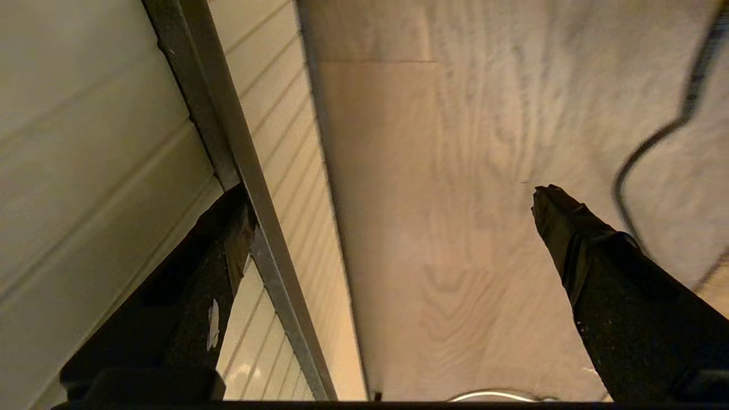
Q1. the depth at the spot at pixel (24, 213)?
A1. 3.8 in.

Q2. Estimate depth: the spot at pixel (675, 266).
A2. 18.7 in.

Q3. For the log: distance between the spot at pixel (24, 213) and the spot at pixel (675, 266)?
A3. 24.4 in.

Q4. i need the depth for the spot at pixel (45, 364)
A4. 4.2 in.

Q5. Is the spot at pixel (28, 146) more distant from the camera than 2 in? Yes or no?
A5. Yes.

Q6. Which is the more distant of the spot at pixel (41, 357) and the spot at pixel (351, 249)?
A6. The spot at pixel (351, 249).

Q7. How far is the spot at pixel (41, 357) to the spot at pixel (28, 146)?
A7. 2.3 in.

